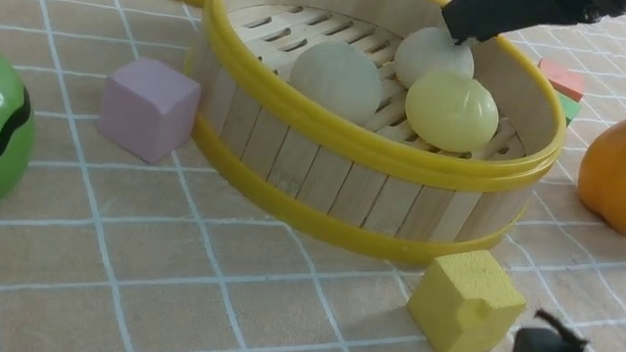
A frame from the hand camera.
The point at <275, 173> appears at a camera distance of 39.4 centimeters.
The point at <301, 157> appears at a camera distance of 38.3 centimeters.
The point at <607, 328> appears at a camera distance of 43.7 centimeters.
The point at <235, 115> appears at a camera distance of 39.8 centimeters.
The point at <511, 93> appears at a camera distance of 51.7 centimeters.
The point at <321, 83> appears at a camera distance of 42.0 centimeters.
